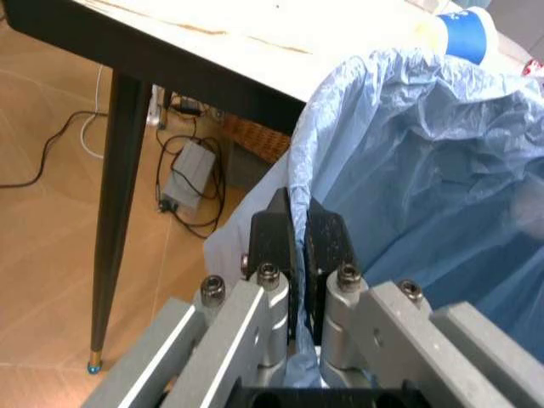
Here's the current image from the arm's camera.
> Point (136, 73) closer than 0.2 m to the lens? Format: JSON
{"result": false}
> By what amount is point (179, 201) deeper than point (265, 279) (meters)? Format: JSON
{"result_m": 0.973}
> point (367, 342) further than 0.12 m from cam
Format: JSON
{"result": false}
> Does point (467, 189) sit beyond the 0.28 m mark from the camera? Format: JSON
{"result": false}
> How far back from the lens is point (366, 157) (meters)? Format: JSON
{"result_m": 0.193}
> How distant is point (179, 201) from point (234, 35) (meters)? Format: JSON
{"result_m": 0.847}
> Is point (234, 35) less than 0.22 m away from where the picture was taken? Format: JSON
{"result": false}
